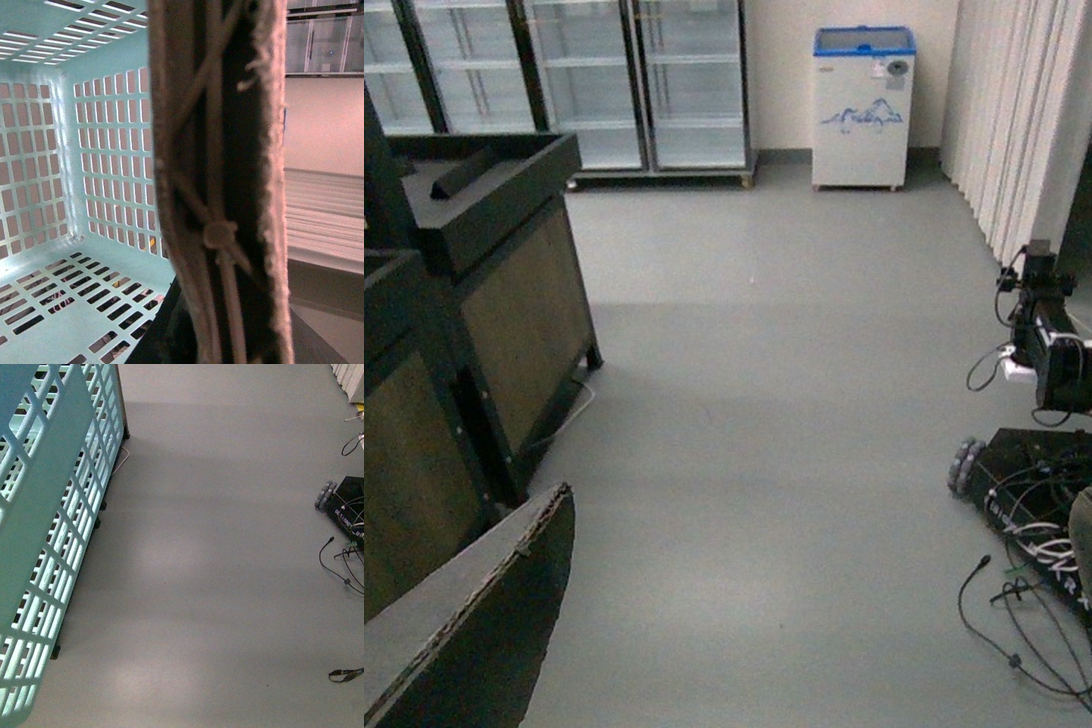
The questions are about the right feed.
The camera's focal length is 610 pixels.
In this image, the depth of the spot at (x=521, y=664) is roughly 3.3 in.
Comparing the spot at (x=475, y=677) with the spot at (x=1025, y=666), the nearer to the camera is the spot at (x=475, y=677).
The spot at (x=512, y=643) lies at roughly 3.2 in from the camera.
In this image, the depth of the spot at (x=457, y=664) is roughly 2.8 in.
In this image, the depth of the spot at (x=449, y=589) is roughly 3.0 in.
